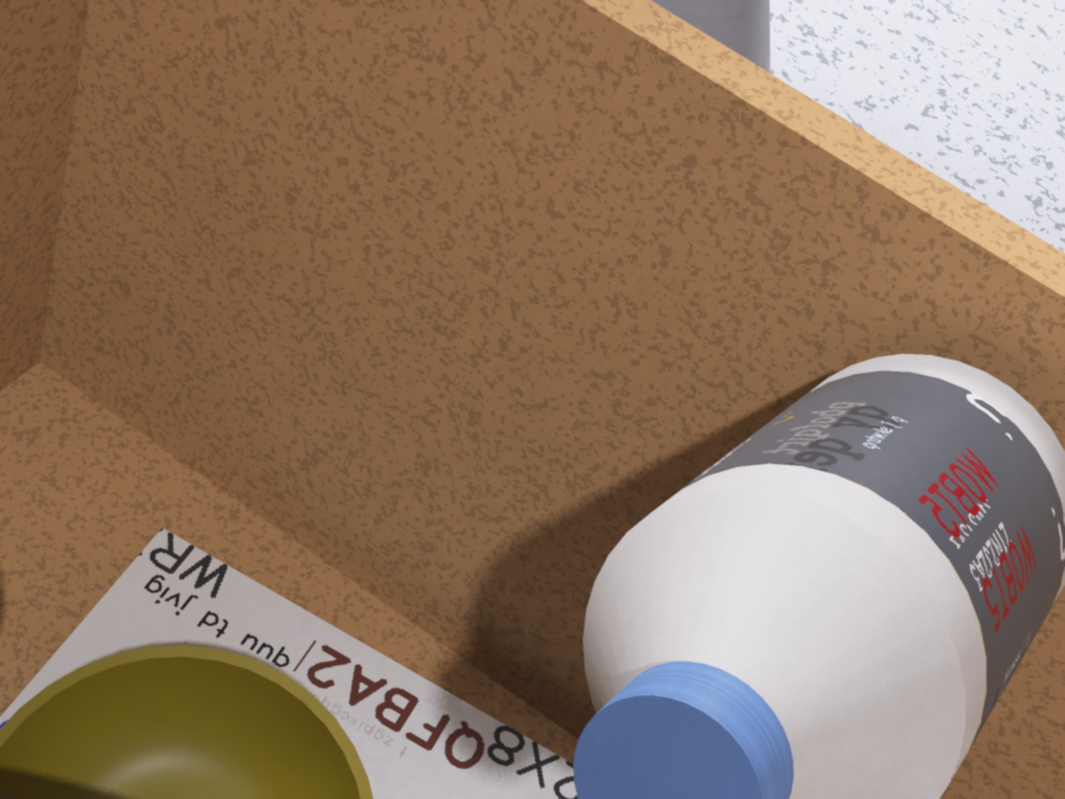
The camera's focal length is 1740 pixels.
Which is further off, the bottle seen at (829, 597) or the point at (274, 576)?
point at (274, 576)
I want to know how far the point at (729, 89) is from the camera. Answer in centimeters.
36.6
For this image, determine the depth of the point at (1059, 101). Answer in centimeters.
83.9
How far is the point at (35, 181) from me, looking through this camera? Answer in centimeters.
47.7
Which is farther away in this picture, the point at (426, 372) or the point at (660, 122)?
point at (426, 372)
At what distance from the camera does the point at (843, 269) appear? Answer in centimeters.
37.6
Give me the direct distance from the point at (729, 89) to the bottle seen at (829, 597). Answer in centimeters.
13.7
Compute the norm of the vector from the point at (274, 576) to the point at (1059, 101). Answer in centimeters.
50.0
